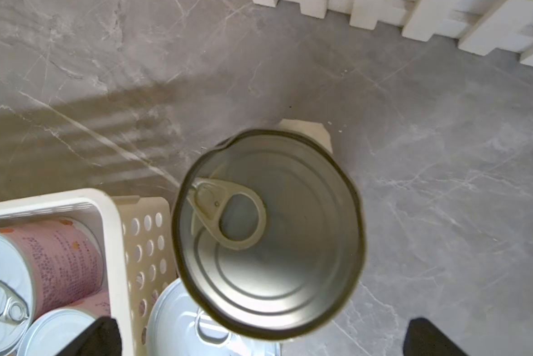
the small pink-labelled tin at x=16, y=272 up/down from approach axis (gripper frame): down 0.054 metres
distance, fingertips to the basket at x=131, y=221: 0.104 metres
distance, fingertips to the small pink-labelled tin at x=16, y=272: 0.176 metres
